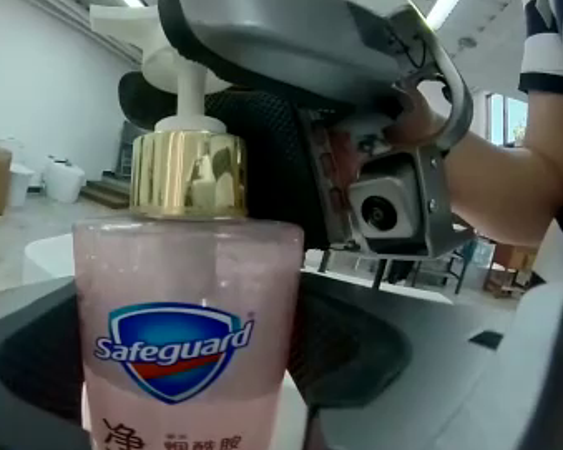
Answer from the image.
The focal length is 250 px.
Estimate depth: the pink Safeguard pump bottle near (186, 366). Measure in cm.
8.2 cm, roughly.
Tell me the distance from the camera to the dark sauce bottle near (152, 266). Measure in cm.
I can't see the dark sauce bottle here.
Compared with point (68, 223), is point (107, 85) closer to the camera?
no
